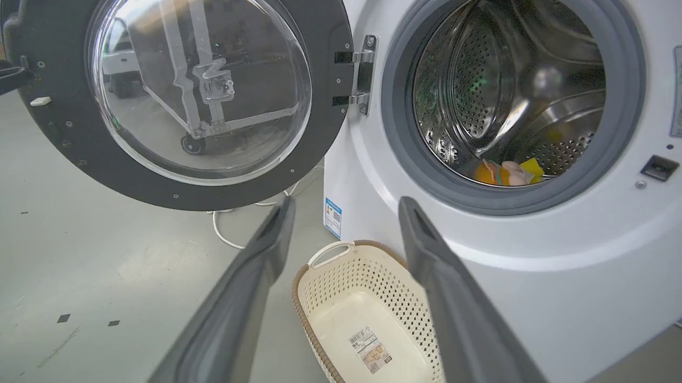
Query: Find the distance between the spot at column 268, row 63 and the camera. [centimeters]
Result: 34.9 cm
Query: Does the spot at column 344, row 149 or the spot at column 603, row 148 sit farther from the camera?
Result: the spot at column 344, row 149
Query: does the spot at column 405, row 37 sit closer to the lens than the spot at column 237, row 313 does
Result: no
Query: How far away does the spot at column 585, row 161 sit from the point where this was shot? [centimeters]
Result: 28.9 cm
